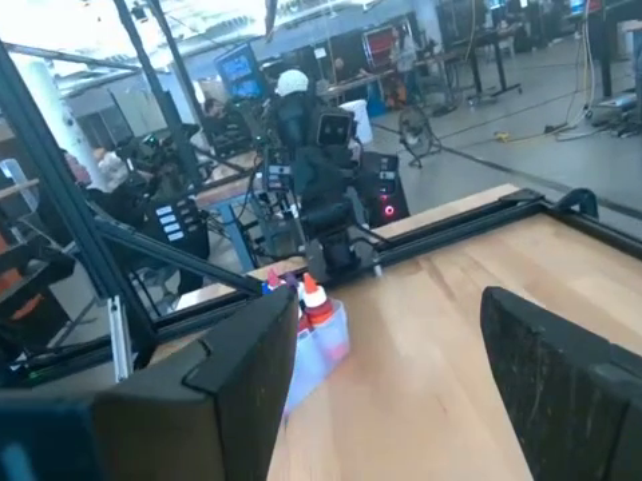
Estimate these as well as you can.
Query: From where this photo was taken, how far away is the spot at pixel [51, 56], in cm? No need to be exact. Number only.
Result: 402
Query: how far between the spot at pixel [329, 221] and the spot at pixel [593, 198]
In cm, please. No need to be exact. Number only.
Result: 44
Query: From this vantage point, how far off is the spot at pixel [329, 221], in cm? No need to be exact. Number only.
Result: 71
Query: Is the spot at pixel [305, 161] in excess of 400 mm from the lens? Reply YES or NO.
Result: YES
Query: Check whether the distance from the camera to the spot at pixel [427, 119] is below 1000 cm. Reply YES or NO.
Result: YES
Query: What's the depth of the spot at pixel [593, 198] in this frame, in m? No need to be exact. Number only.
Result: 0.68
